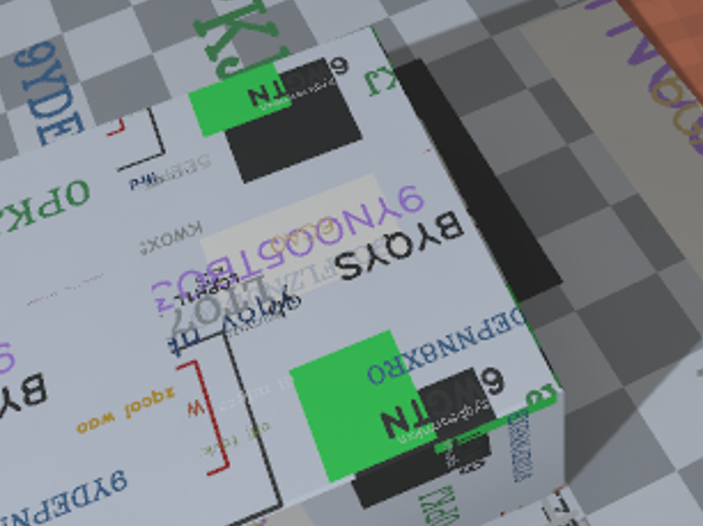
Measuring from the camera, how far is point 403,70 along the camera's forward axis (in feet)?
1.061

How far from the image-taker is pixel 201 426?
20.7cm

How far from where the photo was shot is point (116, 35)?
0.351 metres

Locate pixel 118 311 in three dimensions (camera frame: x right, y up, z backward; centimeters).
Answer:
(-4.8, -1.0, -22.5)

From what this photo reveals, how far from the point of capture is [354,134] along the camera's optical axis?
23.9 centimetres

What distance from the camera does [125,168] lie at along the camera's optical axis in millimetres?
245

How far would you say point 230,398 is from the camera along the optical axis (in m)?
0.209

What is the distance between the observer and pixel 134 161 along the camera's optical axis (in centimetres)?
24.6

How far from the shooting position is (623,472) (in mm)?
245
